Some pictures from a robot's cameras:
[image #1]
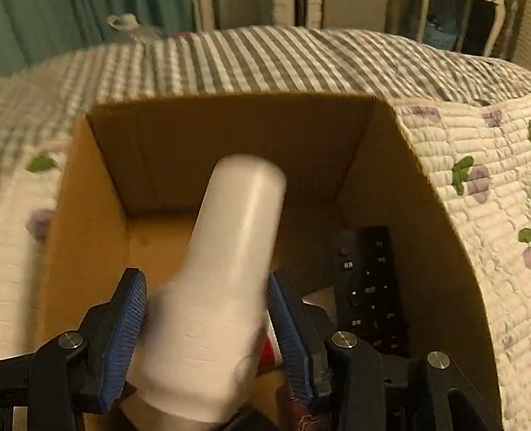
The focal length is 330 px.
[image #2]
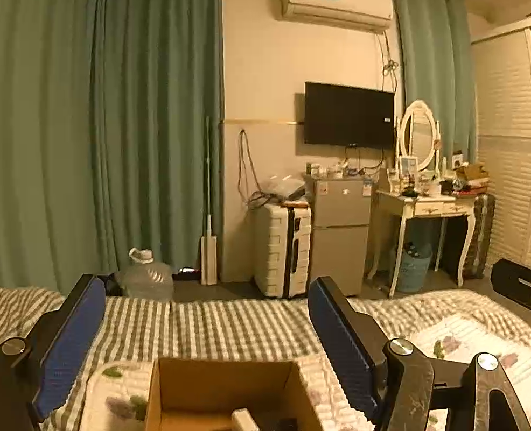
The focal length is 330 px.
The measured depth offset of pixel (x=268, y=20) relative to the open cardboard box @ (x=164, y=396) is 1.694 m.
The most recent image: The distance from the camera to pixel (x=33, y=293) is 0.602 m.
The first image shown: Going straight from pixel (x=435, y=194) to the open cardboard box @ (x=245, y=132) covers 0.119 m.
